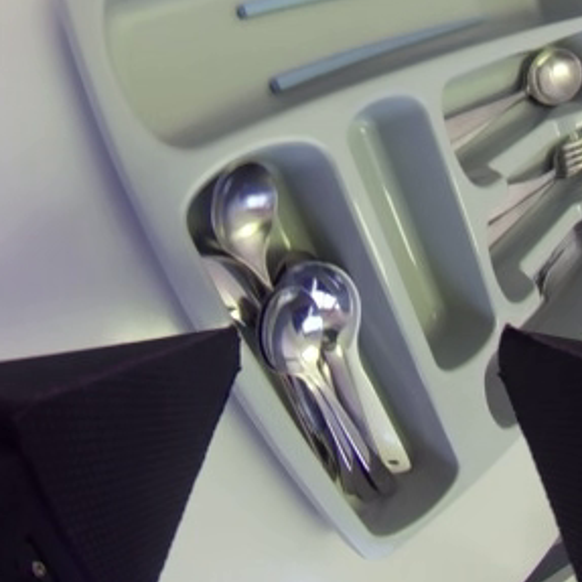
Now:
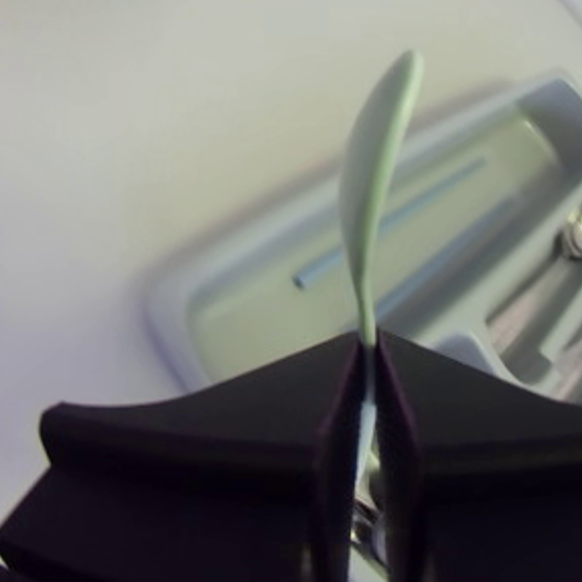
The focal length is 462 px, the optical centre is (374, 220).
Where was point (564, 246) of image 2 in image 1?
[528, 82]
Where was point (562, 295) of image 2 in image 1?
[518, 126]
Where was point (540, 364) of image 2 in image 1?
[487, 171]
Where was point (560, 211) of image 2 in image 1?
[533, 37]
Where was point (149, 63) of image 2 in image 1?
out of view
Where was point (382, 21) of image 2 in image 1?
out of view
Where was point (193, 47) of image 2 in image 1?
out of view
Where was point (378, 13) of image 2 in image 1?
out of view
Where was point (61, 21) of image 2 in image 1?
out of view
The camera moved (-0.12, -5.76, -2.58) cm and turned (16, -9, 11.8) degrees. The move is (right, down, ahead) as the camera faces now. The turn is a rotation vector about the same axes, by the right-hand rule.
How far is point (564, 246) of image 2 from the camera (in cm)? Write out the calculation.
Same point in image 1: (528, 82)
Lens distortion: too large to triangulate
Estimated depth ≈ 33.7 cm
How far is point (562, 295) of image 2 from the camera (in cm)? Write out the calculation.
Same point in image 1: (518, 126)
Lens distortion: too large to triangulate
Estimated depth ≈ 31.3 cm
